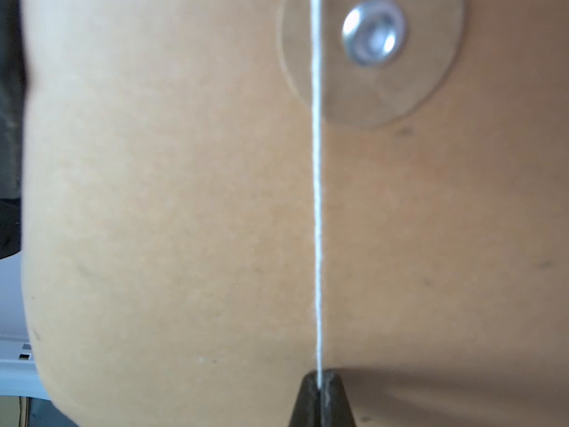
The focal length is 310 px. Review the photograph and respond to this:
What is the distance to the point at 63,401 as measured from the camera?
11.9 cm

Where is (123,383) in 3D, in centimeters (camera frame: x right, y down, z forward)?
(-5.1, 5.1, 10.7)

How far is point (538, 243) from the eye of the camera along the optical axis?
0.058 metres

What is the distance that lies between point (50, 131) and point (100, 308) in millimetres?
46

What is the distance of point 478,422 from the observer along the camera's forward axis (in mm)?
93

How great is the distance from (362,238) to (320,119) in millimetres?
26

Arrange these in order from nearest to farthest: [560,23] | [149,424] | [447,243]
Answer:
[560,23] → [447,243] → [149,424]

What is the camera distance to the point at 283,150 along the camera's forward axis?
6.1 cm

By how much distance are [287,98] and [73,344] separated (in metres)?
0.095

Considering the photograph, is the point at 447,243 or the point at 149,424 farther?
the point at 149,424

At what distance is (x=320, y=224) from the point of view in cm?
6.8

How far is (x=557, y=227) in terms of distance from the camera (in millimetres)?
56

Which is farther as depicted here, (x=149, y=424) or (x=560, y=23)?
(x=149, y=424)

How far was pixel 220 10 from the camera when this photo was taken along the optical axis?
50 mm

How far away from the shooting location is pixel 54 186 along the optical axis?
0.245ft

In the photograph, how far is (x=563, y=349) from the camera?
0.235 ft

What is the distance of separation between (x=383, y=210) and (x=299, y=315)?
3.5 cm

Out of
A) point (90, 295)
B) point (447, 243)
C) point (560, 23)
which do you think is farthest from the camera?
point (90, 295)

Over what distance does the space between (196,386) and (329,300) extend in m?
0.055

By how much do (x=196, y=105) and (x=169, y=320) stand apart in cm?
5.7

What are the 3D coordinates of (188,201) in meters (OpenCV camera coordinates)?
(-0.020, -0.002, 0.069)

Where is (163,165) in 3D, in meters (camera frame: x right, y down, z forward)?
(-0.024, -0.009, 0.066)
